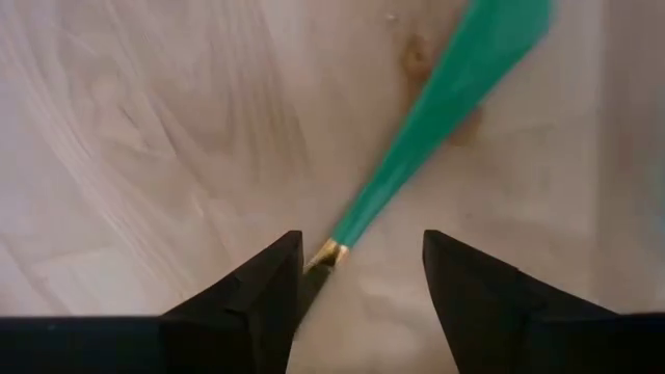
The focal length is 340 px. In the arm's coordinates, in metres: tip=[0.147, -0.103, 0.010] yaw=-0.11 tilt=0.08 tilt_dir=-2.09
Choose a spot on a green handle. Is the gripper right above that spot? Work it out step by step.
Green handle: at (436, 114)
Spot straight below the gripper: (363, 215)
Error right in the image ≈ 0.023 m
Error up in the image ≈ 0.040 m
Image right, in the arm's axes = (cos(yaw), sin(yaw)) = (cos(-0.11), sin(-0.11)) = (0.994, -0.110)
Image up, in the arm's axes = (-sin(yaw), cos(yaw)) = (0.110, 0.994)
Move = error right × image right + error up × image up = 0.023 × (0.994, -0.110) + 0.040 × (0.110, 0.994) = (0.027, 0.037) m
Goal = tip + move = (0.147, -0.103) + (0.027, 0.037) = (0.174, -0.066) m
Length of the move = √(0.027² + 0.037²) = 0.046 m
Lined up (within 0.02 m)? 0.046 ≥ 0.02, so no
